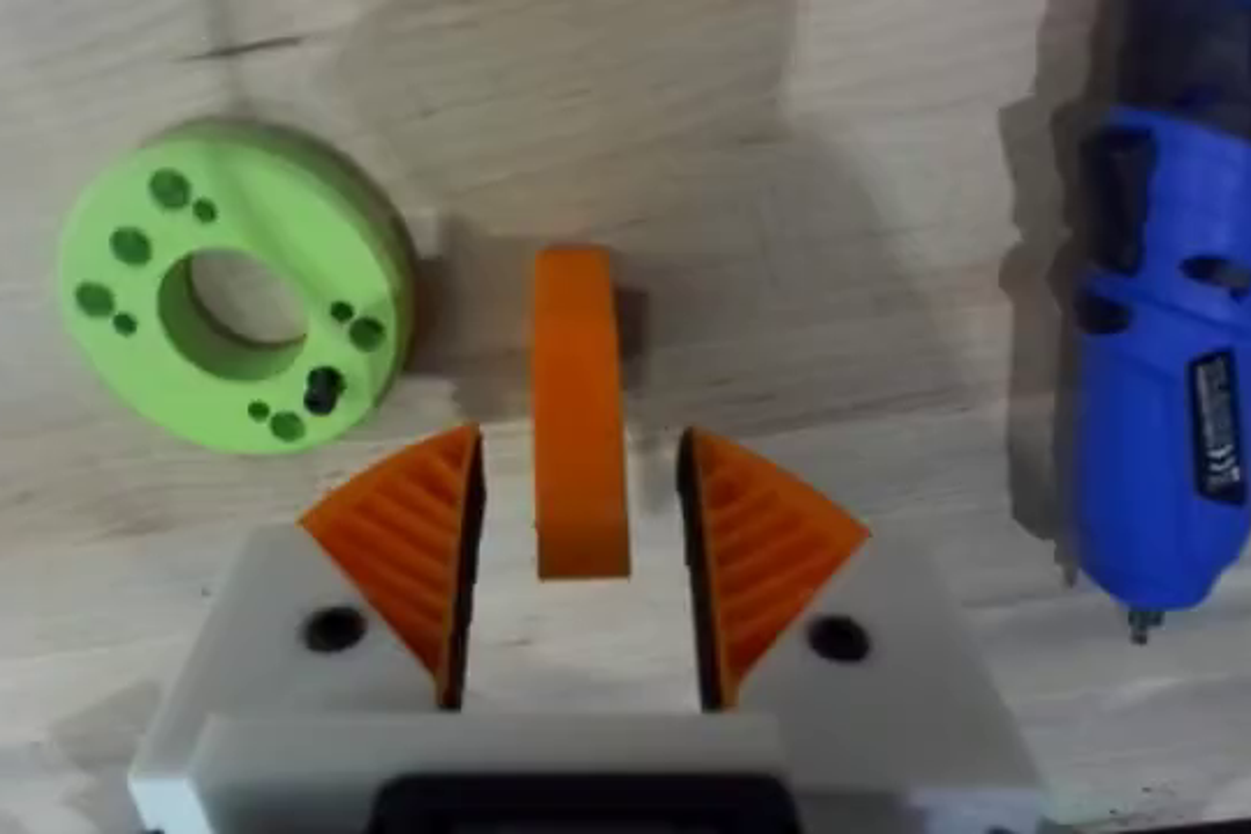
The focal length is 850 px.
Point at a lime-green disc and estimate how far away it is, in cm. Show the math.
Position in the image: (237, 188)
Edges: (61, 289), (411, 289)
Apparent size = 411 - 61 = 350 px
Physical size ≈ 8.8 cm
Distance = focal length · physical size / apparent size = 850 · 8.8 / 350 = 21.4 cm
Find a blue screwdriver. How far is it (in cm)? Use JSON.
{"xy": [1184, 304], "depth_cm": 20.0}
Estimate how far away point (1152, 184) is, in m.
0.192
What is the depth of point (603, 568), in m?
0.175
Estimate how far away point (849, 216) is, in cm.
22.8
